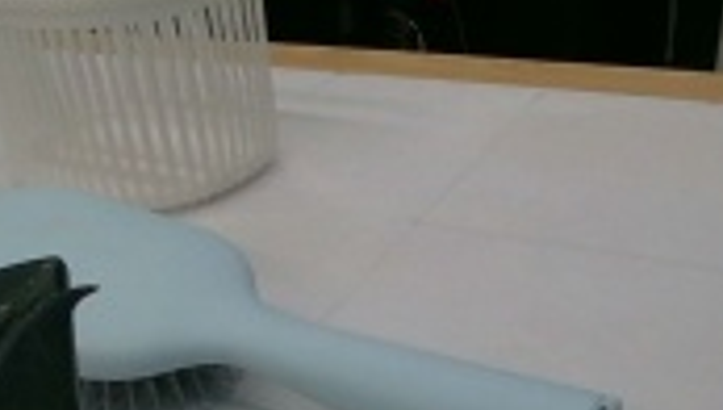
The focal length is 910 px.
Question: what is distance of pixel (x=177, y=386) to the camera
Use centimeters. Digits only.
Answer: 26.1

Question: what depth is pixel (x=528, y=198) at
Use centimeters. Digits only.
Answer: 35.4

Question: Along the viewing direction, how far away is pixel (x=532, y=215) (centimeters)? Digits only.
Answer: 34.0

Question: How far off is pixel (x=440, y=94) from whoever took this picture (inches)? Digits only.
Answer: 18.2

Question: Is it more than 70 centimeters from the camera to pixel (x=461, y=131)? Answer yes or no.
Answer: No.

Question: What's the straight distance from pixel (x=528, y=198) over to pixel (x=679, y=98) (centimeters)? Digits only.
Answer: 12.0

